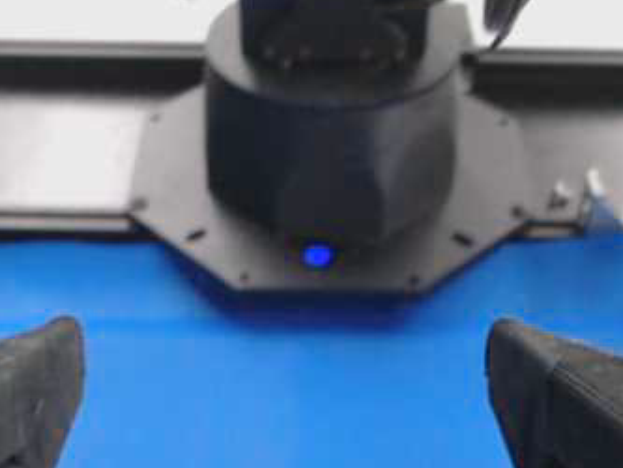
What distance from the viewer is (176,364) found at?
54.4 centimetres

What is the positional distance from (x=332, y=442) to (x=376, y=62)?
17.7 centimetres

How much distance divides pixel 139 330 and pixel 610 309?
225mm

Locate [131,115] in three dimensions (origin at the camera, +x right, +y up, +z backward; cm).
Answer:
(-10.6, 7.0, -70.6)

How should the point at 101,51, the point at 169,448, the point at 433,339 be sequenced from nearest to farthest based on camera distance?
the point at 169,448 < the point at 433,339 < the point at 101,51

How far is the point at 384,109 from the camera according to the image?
0.539m

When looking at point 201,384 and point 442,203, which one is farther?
point 442,203

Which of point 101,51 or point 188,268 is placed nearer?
point 188,268

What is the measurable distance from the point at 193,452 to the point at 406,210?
0.161 meters

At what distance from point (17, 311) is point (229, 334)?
103 mm

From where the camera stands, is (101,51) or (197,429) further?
(101,51)

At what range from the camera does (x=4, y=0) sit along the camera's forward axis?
813 millimetres

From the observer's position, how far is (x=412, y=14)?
0.551 m

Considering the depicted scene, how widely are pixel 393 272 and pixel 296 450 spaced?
10.2 centimetres

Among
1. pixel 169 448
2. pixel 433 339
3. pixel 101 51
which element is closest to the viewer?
pixel 169 448

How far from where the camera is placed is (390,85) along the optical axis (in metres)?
0.546

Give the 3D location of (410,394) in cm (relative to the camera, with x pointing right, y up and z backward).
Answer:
(4.4, -7.2, -53.3)

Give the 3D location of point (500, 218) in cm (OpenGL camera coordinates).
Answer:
(9.3, 0.8, -59.2)

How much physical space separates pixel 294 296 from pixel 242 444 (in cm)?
8.8

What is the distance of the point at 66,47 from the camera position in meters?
0.732

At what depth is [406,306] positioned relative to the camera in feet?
1.879

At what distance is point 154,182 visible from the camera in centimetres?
60.8

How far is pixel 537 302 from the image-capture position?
574mm
